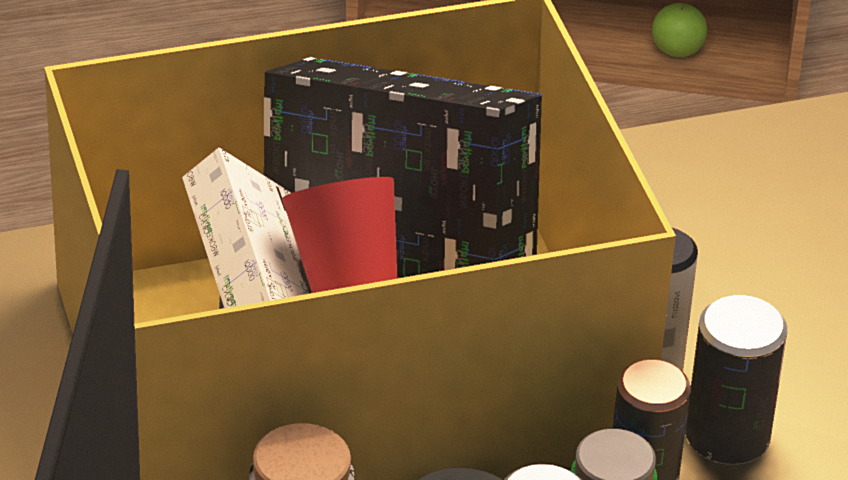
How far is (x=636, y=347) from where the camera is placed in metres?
2.281

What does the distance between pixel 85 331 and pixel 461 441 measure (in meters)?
0.540

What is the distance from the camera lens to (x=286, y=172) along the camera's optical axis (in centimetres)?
234.6

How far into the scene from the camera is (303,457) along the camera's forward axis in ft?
7.102

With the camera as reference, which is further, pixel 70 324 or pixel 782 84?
pixel 782 84

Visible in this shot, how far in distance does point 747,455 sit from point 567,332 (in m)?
0.196

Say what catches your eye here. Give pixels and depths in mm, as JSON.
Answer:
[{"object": "can", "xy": [735, 379], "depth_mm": 2289}, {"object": "box", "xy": [419, 143], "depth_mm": 2275}]

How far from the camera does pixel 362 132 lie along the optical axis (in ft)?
7.546

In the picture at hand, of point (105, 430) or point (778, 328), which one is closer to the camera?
point (105, 430)

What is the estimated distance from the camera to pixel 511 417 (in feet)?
7.517

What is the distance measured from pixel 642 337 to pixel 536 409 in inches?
3.79

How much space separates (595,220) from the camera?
7.825 feet

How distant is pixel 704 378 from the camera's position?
2.307m

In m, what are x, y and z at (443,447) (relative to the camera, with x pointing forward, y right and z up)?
(2.291, 0.014, -0.154)

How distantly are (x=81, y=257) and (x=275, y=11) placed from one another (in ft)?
6.167

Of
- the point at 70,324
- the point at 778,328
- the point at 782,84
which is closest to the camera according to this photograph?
the point at 778,328

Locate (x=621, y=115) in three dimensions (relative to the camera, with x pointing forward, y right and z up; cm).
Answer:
(401.7, 25.7, 16.2)

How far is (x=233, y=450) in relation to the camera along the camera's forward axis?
2229mm
